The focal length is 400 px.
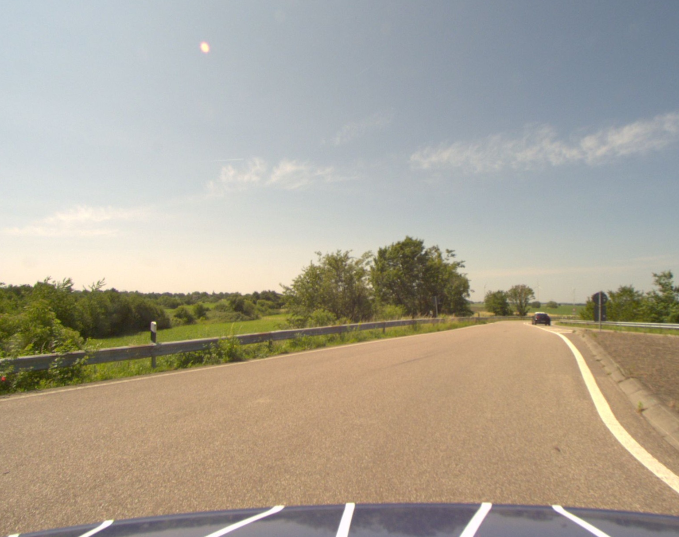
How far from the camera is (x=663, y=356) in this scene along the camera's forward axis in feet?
32.1

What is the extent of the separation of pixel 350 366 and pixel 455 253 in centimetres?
3393

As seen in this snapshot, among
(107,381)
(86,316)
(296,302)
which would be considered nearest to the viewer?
(107,381)

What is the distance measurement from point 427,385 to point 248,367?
490 centimetres

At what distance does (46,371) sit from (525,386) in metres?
9.19

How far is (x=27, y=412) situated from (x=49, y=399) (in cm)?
90

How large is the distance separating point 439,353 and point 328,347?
4.17 m

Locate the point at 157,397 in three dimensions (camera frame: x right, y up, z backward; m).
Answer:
(-3.21, -2.27, -7.07)

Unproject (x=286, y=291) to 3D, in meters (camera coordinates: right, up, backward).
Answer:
(-3.38, -1.53, -26.27)

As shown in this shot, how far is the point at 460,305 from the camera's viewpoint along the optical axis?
60.8 meters

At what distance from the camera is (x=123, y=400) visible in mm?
6874

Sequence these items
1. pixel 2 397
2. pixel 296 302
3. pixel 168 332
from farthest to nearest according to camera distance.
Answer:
pixel 168 332 → pixel 296 302 → pixel 2 397

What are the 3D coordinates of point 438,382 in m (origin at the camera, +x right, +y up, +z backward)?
(1.96, -2.25, -7.73)

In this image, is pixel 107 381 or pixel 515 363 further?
pixel 515 363

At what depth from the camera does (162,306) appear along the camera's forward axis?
263 feet

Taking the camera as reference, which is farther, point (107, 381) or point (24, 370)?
point (107, 381)

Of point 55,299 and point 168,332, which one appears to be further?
point 168,332

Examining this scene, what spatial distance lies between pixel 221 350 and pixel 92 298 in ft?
199

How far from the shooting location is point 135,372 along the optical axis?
30.6 ft

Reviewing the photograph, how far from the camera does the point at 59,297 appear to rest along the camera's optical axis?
179 feet

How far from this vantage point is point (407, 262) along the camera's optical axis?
36317 millimetres

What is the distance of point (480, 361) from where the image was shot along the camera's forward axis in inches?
409

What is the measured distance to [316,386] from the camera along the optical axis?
7607mm
